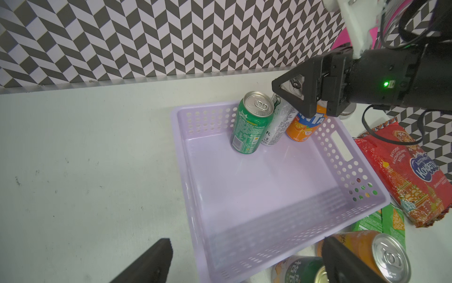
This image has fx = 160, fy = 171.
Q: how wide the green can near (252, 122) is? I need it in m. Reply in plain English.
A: The span of the green can near (252, 122) from edge to edge is 0.062 m.
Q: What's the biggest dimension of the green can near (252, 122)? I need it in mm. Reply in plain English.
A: The overall length of the green can near (252, 122) works out to 121 mm.
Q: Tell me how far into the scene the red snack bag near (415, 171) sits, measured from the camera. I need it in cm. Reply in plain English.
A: Seen from the camera, the red snack bag near (415, 171) lies at a depth of 38.3 cm.
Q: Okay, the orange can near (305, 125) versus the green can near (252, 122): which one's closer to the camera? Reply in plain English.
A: In the depth comparison of the orange can near (305, 125) and the green can near (252, 122), the closer one is the green can.
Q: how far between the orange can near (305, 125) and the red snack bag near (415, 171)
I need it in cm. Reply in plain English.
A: The direct distance between the orange can near (305, 125) and the red snack bag near (415, 171) works out to 30.1 cm.
